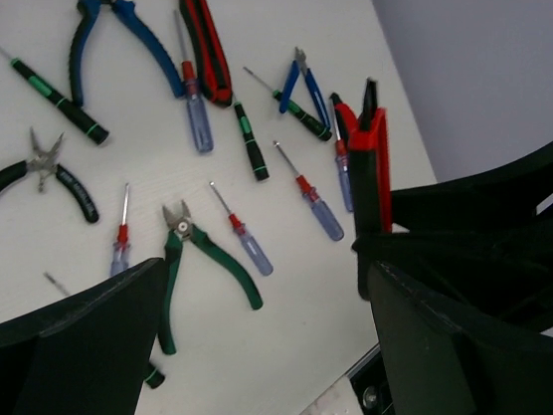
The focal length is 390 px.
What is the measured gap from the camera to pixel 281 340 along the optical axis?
0.459 m

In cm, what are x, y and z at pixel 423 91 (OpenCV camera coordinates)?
(26.2, -20.7, 69.5)

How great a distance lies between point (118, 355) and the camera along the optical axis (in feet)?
0.349

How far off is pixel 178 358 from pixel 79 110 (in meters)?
0.258

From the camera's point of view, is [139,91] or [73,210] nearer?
[73,210]

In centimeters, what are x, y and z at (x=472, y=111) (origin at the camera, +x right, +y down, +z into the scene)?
(32.7, -15.9, 64.5)

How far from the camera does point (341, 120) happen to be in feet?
1.830

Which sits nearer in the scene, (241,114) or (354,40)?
(241,114)

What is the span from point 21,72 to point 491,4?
0.614 meters

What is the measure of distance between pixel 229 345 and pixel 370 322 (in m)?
0.221

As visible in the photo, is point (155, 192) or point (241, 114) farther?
point (241, 114)

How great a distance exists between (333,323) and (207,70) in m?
0.349

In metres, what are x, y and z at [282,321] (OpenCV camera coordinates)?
(0.008, 0.138, 0.464)

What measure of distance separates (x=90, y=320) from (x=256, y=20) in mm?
502

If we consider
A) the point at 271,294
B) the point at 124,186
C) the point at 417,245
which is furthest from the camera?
the point at 271,294

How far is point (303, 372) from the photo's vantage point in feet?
1.538

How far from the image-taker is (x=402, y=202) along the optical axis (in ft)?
0.751

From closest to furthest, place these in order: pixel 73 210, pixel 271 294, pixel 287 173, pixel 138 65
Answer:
pixel 73 210
pixel 138 65
pixel 271 294
pixel 287 173

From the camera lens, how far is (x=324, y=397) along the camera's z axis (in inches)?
18.86

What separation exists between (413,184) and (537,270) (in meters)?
0.488

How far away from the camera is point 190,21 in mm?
445

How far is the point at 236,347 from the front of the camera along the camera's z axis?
0.426m

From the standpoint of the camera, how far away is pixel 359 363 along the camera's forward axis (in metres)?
0.520
